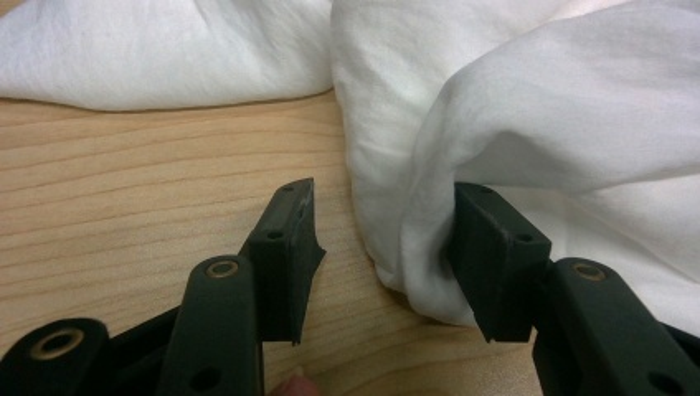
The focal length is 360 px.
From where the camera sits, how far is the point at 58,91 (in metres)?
0.13

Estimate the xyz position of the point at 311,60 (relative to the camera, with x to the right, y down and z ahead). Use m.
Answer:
(-0.015, -0.052, 0.136)

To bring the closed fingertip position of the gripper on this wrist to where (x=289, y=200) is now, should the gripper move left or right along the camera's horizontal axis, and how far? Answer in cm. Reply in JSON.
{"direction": "left", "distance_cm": 2.4}

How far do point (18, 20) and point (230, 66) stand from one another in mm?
75

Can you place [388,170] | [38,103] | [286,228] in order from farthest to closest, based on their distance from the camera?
[38,103] → [388,170] → [286,228]

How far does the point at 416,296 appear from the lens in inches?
3.36

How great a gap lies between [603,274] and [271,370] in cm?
8.0

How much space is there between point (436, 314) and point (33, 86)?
15.7 cm

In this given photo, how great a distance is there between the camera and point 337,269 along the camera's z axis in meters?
0.11

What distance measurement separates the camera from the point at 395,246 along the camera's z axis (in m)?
0.09

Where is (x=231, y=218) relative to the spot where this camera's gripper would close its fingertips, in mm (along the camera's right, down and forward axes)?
(-48, -1, 3)

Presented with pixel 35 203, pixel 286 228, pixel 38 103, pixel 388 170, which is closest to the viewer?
pixel 286 228

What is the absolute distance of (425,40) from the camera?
0.10 metres

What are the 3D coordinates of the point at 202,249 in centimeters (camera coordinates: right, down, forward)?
(-4.6, 1.6, 11.1)

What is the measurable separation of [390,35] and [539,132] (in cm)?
4.7

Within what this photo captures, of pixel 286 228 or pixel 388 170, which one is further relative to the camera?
pixel 388 170

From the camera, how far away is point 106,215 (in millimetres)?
115

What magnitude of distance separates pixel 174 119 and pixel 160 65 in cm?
2.0

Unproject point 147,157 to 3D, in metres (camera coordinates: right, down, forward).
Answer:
(-0.072, -0.015, 0.127)

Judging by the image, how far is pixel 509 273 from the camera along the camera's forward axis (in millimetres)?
68

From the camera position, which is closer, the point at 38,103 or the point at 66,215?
the point at 66,215

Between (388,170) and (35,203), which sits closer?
(388,170)

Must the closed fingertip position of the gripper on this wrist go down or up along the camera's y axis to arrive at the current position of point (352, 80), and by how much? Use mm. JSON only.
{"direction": "up", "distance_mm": 41}

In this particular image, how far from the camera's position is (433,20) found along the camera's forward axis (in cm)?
9.6

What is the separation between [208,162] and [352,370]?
84mm

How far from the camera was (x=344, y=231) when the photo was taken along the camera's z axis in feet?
0.39

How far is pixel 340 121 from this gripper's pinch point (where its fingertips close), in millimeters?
49
